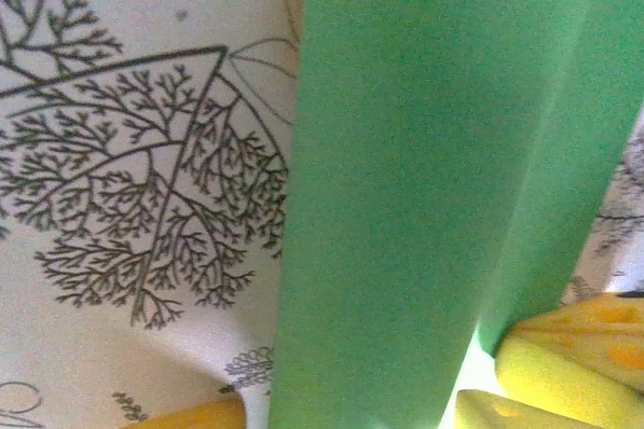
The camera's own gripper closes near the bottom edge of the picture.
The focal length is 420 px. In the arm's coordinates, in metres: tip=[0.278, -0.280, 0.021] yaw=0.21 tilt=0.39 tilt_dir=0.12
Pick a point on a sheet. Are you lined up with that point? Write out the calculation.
Sheet: pixel (421, 216)
Going straight down, the gripper lands at: (346, 413)
Gap right in the image ≈ 0.011 m
Gap up in the image ≈ 0.048 m
Image right, in the arm's axes = (cos(yaw), sin(yaw)) = (cos(0.21), sin(0.21)) = (0.978, 0.208)
Image up, in the arm's axes = (-sin(yaw), cos(yaw)) = (-0.208, 0.978)
Move = gap right × image right + gap up × image up = 0.011 × (0.978, 0.208) + 0.048 × (-0.208, 0.978) = (0.001, 0.049) m
Goal = tip + move = (0.278, -0.280) + (0.001, 0.049) = (0.279, -0.231) m
Distance to move = √(0.001² + 0.049²) = 0.049 m
Lined up (within 0.02 m)? 0.049 ≥ 0.02, so no
